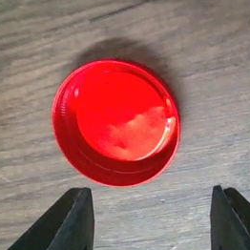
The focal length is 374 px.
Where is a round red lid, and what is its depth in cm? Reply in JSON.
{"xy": [116, 122], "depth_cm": 19.4}
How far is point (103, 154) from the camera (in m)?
0.199
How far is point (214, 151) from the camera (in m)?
0.186
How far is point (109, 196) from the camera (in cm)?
20.4
